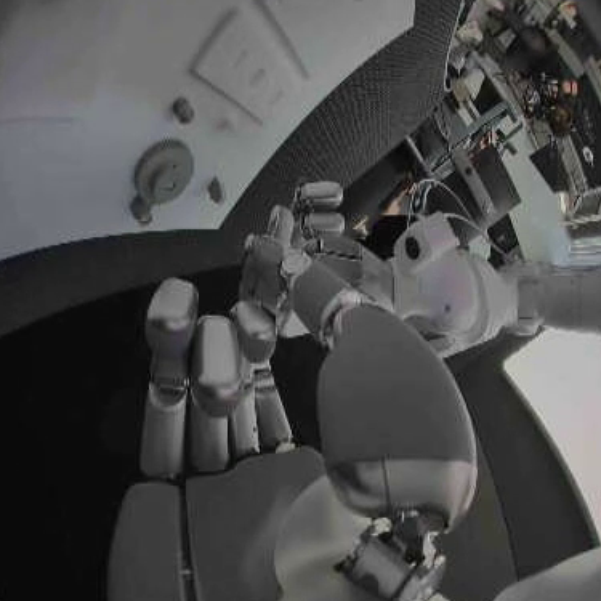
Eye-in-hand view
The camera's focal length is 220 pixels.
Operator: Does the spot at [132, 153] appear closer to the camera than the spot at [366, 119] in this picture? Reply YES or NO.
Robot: YES
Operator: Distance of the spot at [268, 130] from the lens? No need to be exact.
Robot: around 233 millimetres
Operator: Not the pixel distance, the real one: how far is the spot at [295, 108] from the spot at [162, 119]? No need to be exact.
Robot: around 155 millimetres
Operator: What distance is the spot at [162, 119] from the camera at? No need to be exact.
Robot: around 132 millimetres
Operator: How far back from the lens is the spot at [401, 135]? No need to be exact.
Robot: around 492 millimetres
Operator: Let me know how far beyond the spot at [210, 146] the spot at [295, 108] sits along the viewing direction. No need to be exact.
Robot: around 30 millimetres
